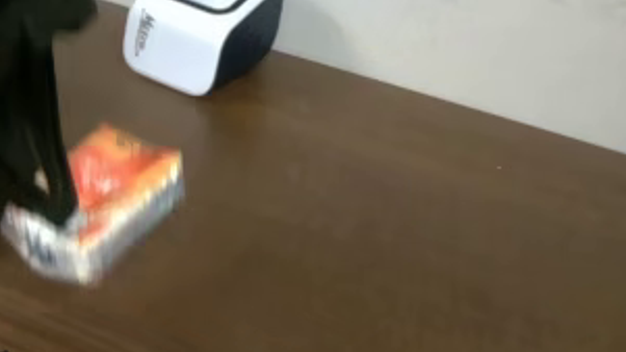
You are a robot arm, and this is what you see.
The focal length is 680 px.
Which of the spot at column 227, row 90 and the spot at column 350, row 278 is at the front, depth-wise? Looks like the spot at column 350, row 278.
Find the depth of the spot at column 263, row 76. About 593 millimeters from the camera.
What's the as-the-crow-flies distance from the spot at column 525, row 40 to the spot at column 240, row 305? Estimated: 360 millimeters.
